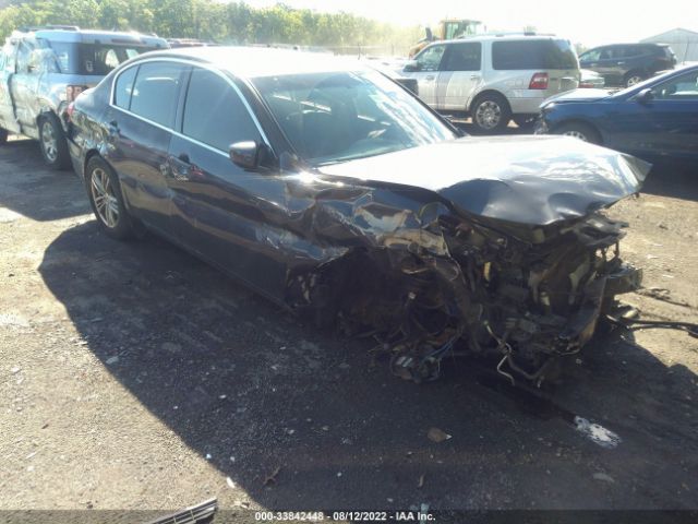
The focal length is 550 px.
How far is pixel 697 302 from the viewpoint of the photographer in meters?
4.07

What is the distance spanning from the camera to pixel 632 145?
25.5ft

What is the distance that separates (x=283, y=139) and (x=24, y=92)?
711 cm

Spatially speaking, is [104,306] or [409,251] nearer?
[409,251]

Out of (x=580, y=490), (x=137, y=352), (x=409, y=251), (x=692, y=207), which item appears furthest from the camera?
(x=692, y=207)

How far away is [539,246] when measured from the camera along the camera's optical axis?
283cm

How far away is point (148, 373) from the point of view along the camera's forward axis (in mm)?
3352

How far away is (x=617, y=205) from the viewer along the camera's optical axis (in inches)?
259

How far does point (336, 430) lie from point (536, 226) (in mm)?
1446

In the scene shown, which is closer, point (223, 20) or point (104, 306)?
point (104, 306)

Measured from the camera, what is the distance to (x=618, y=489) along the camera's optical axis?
2.44 m

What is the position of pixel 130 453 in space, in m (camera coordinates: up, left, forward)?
(-0.95, 1.09, 2.72)

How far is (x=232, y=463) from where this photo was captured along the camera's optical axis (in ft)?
8.67

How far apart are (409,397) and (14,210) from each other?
5656 millimetres

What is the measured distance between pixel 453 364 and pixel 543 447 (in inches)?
31.5

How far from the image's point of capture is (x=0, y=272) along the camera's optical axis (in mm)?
4816

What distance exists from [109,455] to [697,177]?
856cm

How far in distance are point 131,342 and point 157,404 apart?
79cm

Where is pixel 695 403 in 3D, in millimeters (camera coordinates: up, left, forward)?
(-771, -1891, 2990)

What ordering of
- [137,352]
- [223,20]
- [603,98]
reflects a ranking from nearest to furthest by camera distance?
[137,352], [603,98], [223,20]

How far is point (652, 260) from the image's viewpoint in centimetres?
489

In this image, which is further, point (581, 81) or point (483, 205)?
point (581, 81)

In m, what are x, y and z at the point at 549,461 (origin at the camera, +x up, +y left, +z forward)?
(-0.95, -0.95, 2.61)
